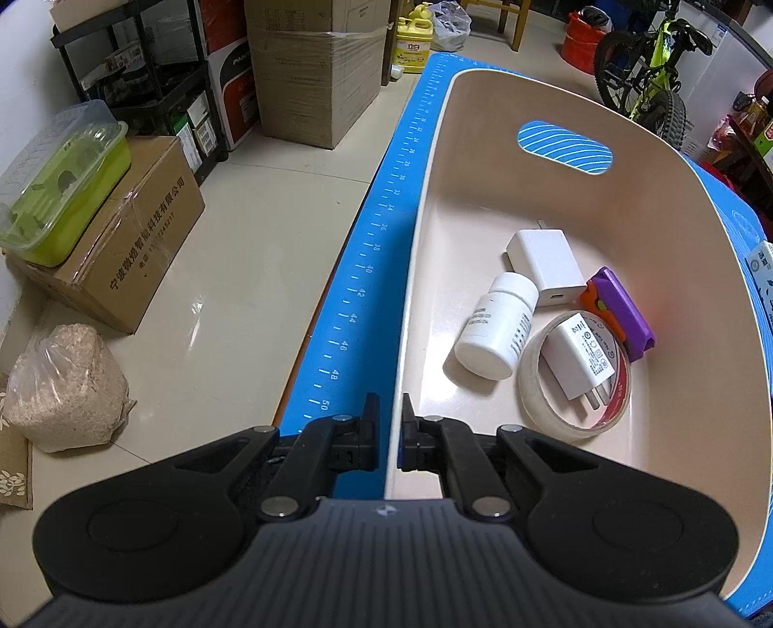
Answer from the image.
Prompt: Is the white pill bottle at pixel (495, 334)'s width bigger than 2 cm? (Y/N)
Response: Y

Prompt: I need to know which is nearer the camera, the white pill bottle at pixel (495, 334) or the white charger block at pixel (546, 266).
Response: It's the white pill bottle.

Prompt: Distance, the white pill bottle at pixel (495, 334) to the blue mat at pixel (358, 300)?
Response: Looks like 9.7 cm.

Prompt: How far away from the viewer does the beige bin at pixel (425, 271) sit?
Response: Estimated at 24.3 cm.

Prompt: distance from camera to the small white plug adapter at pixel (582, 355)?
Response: About 19.4 cm.

